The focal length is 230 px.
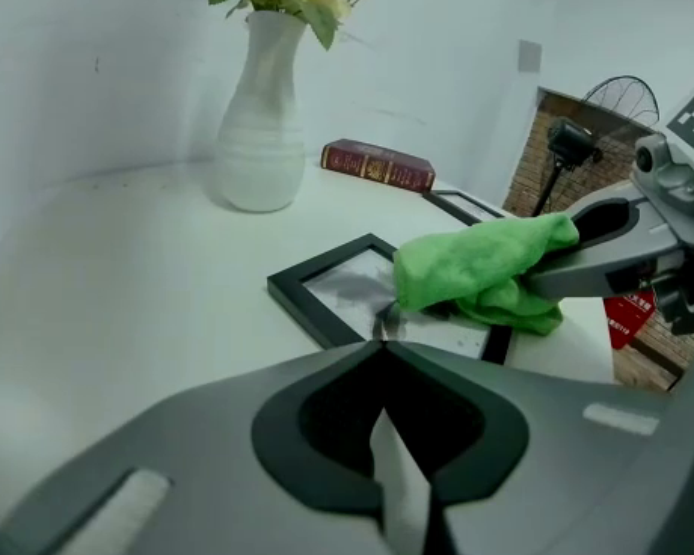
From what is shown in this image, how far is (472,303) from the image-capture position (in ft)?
0.492

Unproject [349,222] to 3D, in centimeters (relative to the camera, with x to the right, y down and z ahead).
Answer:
(0.2, -6.4, 25.8)

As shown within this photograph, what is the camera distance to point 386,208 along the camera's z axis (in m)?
0.311

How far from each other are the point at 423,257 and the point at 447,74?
2.865 ft

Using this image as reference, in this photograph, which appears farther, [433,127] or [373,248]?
[433,127]

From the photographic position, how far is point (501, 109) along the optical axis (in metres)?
0.978

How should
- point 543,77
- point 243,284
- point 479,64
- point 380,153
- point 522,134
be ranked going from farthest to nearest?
1. point 522,134
2. point 543,77
3. point 479,64
4. point 380,153
5. point 243,284

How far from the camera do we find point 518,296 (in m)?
0.133

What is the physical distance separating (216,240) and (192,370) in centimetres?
12.1

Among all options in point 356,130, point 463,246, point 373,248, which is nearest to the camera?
point 463,246

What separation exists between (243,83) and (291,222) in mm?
148

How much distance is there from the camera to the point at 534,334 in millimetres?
156

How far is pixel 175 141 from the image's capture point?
296 millimetres

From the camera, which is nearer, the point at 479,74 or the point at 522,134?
the point at 479,74

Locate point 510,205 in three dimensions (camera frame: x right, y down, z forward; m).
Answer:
(1.292, -0.534, 1.458)

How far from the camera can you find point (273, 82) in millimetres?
161

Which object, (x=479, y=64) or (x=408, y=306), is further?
(x=479, y=64)

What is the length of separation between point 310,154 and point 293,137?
0.305 metres

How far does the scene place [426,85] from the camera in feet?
1.775

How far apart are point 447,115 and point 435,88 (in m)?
0.155

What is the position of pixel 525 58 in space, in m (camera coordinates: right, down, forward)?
(1.128, -1.381, 0.761)

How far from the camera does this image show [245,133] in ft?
0.583

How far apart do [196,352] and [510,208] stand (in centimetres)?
200.7
